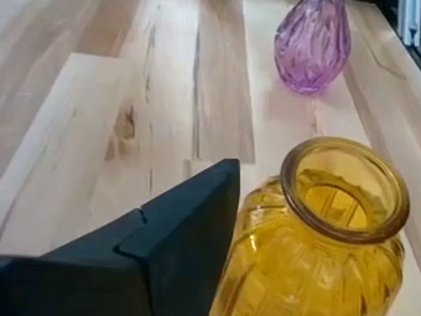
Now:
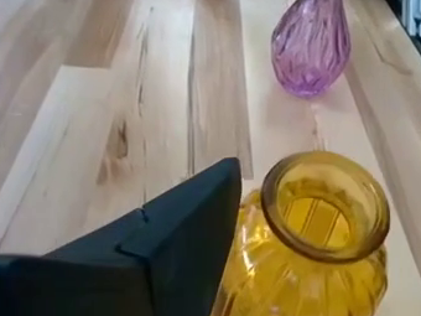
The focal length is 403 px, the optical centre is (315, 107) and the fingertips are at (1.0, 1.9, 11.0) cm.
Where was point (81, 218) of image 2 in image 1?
[89, 191]
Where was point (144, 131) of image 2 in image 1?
[150, 116]
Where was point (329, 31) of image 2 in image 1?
[331, 30]
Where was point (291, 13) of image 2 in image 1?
[295, 11]
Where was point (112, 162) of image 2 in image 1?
[119, 142]
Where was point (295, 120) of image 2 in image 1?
[296, 114]
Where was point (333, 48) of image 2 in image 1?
[334, 47]
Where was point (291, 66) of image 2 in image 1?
[294, 62]
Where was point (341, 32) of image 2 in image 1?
[342, 32]
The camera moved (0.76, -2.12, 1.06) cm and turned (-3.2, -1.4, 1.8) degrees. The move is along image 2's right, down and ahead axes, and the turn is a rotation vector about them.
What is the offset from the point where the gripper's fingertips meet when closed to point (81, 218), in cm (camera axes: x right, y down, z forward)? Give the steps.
Same point in image 1: (89, 191)
Lens distortion: small
Corrected for the turn = (89, 191) rotated by (3.2, 1.4, -1.8) degrees = (106, 174)
Parallax in y = 174 − 218 = -44 px
Pixels from centre = 174 − 107 = 67 px
Depth = (focal length × move down − pixels from centre × move ahead) ÷ parallax = (403 × (-2.12) − 67 × 1.06) ÷ (-44) = (-854.36 − 71.02) ÷ (-44) = -925.38 ÷ (-44) = 21.0 cm
Right of the camera ≈ -12.4 cm
Down from the camera ≈ 5.9 cm
From the fingertips = (right, down, depth) − fingertips = (-12.4, 5.9, 21.0) − (1.0, 1.9, 11.0) = (-13.4, 4.0, 10.0) cm
Is that point where the fingertips would close? no
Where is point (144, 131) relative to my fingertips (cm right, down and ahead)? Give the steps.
Same point in image 1: (150, 116)
Lens distortion: small
Corrected for the turn = (150, 116) rotated by (3.2, 1.4, -1.8) degrees = (161, 98)
Parallax in y = 98 − 131 = -33 px
Pixels from centre = 98 − 107 = -9 px
Depth = (focal length × move down − pixels from centre × move ahead) ÷ parallax = (403 × (-2.12) − (-9) × 1.06) ÷ (-33) = (-854.36 − (-9.54)) ÷ (-33) = -844.82 ÷ (-33) = 25.6 cm
Right of the camera = (x − centre x) × depth ÷ focal length = (144 − 315) × 25.6 ÷ 403 = -10.9 cm
Down from the camera = (y − centre y) × depth ÷ focal length = (131 − 107) × 25.6 ÷ 403 = 1.5 cm
From the fingertips = (right, down, depth) − fingertips = (-10.9, 1.5, 25.6) − (1.0, 1.9, 11.0) = (-11.9, -0.4, 14.6) cm
Is that point where the fingertips would close? no
